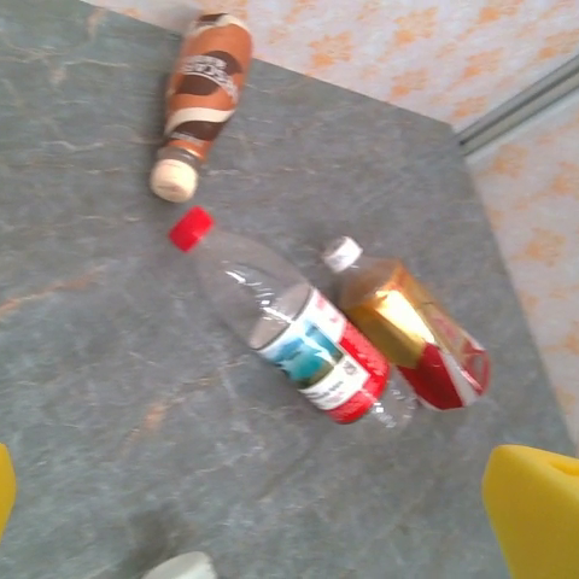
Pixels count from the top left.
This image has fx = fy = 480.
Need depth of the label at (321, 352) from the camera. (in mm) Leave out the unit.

331

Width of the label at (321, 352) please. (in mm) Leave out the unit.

60

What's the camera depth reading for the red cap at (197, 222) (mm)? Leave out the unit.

321

